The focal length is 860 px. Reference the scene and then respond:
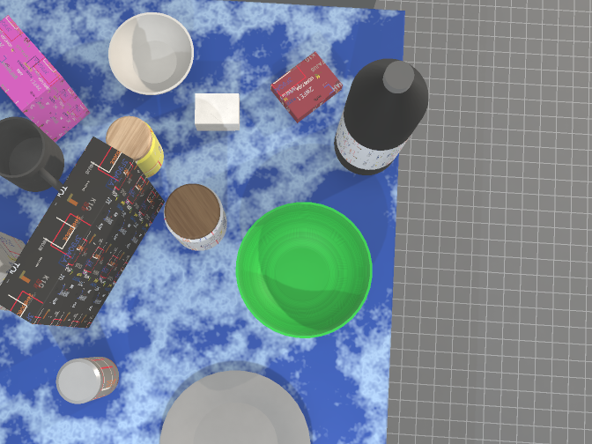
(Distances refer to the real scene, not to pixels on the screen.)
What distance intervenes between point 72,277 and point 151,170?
0.847 feet

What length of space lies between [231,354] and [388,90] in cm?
44.1

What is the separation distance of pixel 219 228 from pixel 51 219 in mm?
250

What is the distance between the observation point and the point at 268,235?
1.146 meters

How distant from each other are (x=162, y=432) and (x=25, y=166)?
1.332 ft

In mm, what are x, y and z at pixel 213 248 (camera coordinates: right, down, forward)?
(-112, 36, 1166)

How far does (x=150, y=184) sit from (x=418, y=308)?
1009mm

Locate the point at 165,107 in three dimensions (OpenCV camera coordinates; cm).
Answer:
(-18.2, -15.9, 119.2)

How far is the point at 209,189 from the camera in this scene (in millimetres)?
1052

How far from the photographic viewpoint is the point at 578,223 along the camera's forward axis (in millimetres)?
1946

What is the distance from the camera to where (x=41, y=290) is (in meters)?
0.874

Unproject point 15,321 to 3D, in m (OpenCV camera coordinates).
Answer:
(-0.377, 0.135, 1.145)

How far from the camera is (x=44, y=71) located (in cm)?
102.3

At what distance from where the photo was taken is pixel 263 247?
1151mm

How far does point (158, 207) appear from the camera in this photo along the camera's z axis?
1.150m

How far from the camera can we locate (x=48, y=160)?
43.15 inches

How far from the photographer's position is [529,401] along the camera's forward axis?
1.889m

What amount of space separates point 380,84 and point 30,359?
597 millimetres
